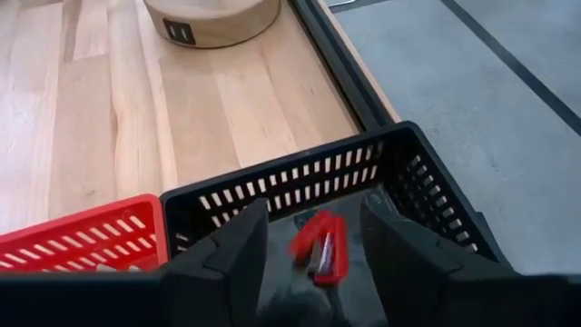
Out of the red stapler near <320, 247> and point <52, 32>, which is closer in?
red stapler near <320, 247>

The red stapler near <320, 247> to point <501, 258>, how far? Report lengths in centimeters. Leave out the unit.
10

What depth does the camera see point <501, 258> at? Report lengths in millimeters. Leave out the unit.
135

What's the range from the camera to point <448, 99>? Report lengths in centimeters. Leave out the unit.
136

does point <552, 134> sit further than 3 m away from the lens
No

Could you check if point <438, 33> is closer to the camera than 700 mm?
No

